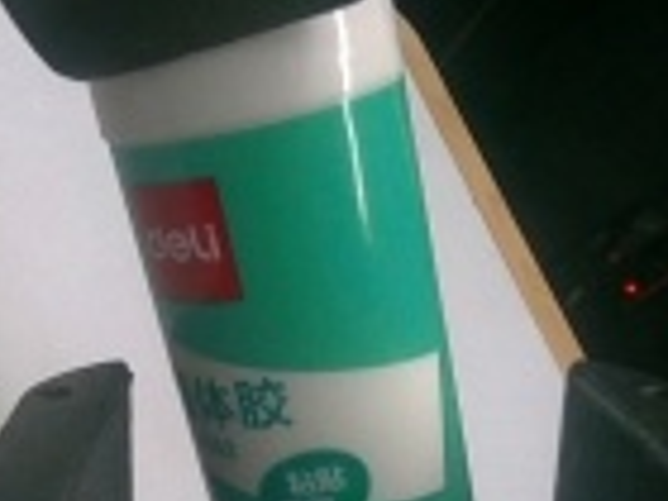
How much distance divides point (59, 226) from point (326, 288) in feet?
0.555

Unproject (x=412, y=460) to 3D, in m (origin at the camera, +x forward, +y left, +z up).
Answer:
(0.104, -0.008, -0.021)

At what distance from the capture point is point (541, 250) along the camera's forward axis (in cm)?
160.3

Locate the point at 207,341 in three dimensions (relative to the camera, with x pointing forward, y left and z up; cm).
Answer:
(9.9, 1.2, -0.9)

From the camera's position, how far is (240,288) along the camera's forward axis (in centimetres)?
9.8

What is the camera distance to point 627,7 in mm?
1357

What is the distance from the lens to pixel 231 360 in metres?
0.100

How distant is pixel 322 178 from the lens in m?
0.096

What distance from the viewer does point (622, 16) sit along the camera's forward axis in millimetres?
1365

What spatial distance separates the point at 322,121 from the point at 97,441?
34 mm

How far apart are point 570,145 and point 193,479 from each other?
4.302ft

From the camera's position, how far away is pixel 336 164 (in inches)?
3.78

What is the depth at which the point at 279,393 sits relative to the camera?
0.327ft

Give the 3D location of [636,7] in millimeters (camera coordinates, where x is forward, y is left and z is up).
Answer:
(1357, -366, 293)

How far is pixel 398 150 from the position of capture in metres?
0.101
